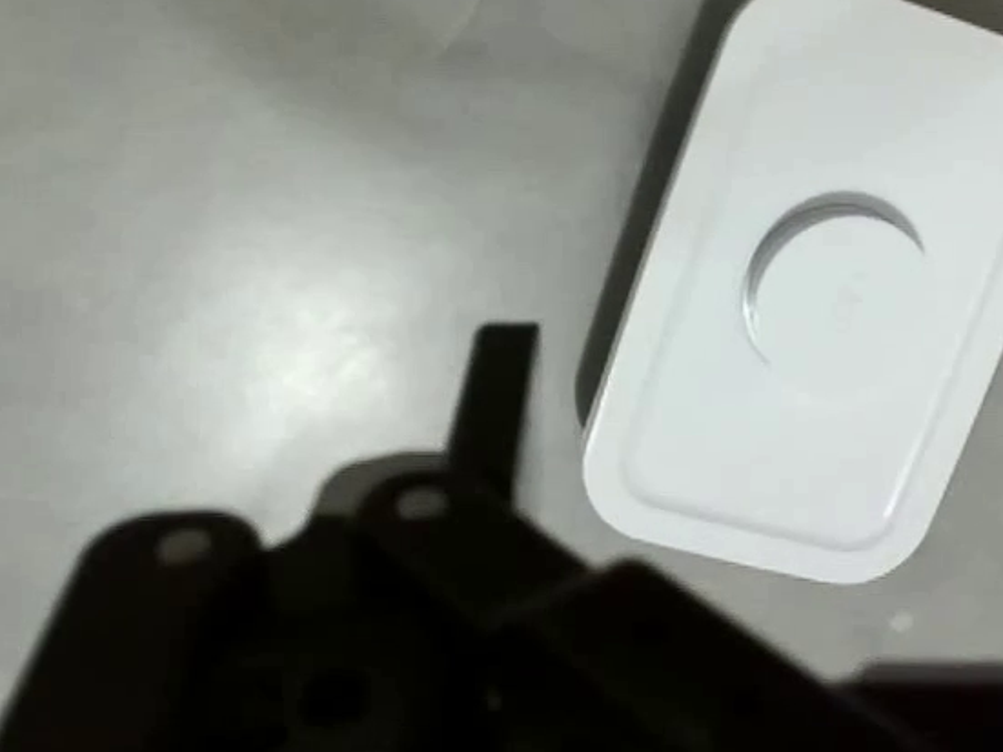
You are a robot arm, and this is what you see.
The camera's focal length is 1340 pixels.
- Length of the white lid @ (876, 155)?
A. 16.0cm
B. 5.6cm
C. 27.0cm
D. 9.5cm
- A.
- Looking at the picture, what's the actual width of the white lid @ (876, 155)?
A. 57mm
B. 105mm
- B.
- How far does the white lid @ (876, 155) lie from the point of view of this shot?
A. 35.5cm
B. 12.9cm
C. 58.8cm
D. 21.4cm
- A.
